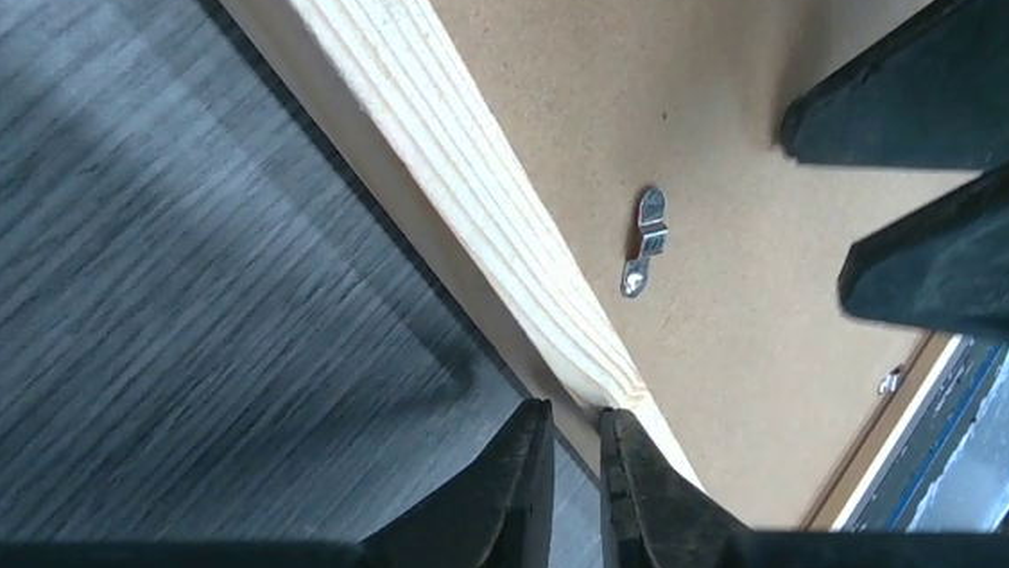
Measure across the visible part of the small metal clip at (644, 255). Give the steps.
True size ≈ 2.2 cm
Endpoints: (635, 296), (659, 190)
Size in pixels = √((659 − 635)² + (296 − 190)²) = 109 px
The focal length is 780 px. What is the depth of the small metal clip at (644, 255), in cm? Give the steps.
Depth = focal length × true size ÷ size in pixels = 780 × 2.2 ÷ 109 = 15.7 cm
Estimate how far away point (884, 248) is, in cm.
12.4
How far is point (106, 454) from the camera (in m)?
0.101
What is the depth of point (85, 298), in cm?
9.2
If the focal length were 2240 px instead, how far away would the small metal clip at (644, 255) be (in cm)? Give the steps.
Depth = focal length × true size ÷ size in pixels = 2240 × 2.2 ÷ 109 = 45.2 cm
